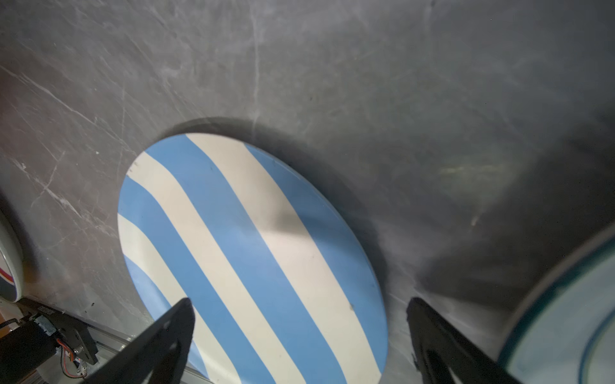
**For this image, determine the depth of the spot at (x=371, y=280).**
Somewhere near 10.9 centimetres.

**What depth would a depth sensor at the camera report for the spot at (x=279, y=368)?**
Around 16.1 centimetres.

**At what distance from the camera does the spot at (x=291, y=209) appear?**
The camera is 11.2 centimetres from the spot at (x=291, y=209).

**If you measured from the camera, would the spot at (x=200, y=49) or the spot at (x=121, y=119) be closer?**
I'd say the spot at (x=200, y=49).

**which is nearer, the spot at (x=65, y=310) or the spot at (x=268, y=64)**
The spot at (x=268, y=64) is closer to the camera.

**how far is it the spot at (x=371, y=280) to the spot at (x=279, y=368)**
Roughly 11.0 centimetres in a straight line.

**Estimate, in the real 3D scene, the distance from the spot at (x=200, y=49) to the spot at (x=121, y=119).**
It's about 8.5 centimetres.

